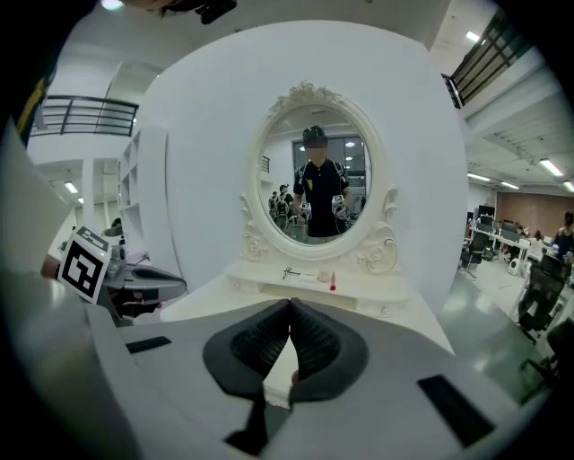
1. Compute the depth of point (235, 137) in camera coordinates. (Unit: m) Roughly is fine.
0.57 m
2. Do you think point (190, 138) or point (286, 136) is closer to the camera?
Point (286, 136)
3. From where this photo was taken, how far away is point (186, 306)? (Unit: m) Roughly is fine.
0.42 m
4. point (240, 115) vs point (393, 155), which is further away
Point (240, 115)
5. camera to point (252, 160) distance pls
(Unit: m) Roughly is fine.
0.55 m
